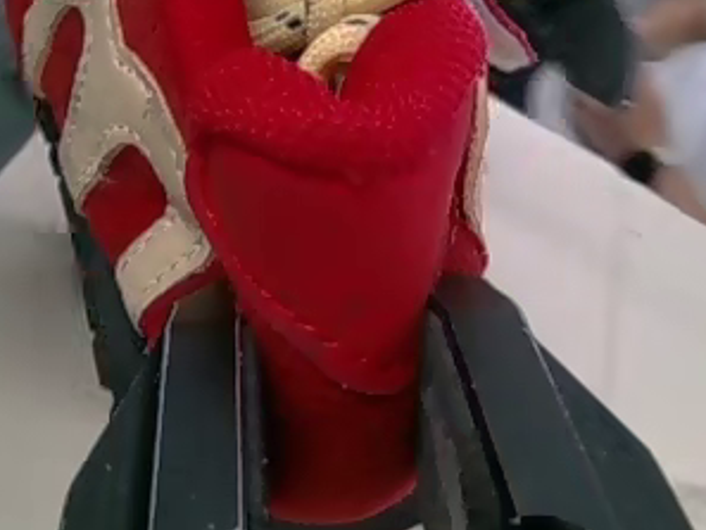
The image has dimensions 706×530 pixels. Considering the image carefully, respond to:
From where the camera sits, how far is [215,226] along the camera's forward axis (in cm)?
7.9

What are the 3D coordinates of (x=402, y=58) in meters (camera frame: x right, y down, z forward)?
(0.004, -0.017, 0.079)

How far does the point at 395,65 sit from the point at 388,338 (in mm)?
23

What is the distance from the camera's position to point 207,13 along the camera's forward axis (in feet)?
0.272

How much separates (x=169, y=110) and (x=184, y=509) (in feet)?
0.127

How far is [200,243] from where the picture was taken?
91 millimetres

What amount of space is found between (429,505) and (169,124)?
0.139ft

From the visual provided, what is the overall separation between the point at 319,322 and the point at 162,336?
0.047 feet

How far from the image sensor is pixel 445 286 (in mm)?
87

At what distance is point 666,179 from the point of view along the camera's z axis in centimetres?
102.0

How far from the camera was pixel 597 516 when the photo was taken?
2.59 inches

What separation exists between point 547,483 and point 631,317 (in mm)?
633

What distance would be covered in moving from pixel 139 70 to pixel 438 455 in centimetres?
4.9

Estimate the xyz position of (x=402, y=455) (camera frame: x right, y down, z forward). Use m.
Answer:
(0.005, 0.018, 0.091)

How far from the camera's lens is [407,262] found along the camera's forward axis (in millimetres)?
79

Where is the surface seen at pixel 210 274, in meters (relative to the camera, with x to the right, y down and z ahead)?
(-0.014, 0.001, 0.092)

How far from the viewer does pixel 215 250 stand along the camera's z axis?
0.268 feet

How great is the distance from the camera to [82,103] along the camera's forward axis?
4.30 inches
